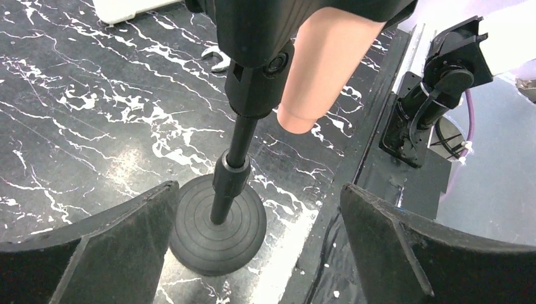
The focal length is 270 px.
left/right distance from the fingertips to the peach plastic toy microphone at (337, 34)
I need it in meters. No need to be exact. Right by 0.03 m.
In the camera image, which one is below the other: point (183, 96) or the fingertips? The fingertips.
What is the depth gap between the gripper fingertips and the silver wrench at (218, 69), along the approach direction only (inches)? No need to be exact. Around 11 in.
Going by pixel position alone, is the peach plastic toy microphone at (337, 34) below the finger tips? No.
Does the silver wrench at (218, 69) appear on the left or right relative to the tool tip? Left.
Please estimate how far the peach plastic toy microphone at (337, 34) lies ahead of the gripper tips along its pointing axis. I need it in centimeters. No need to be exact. Around 2 cm.
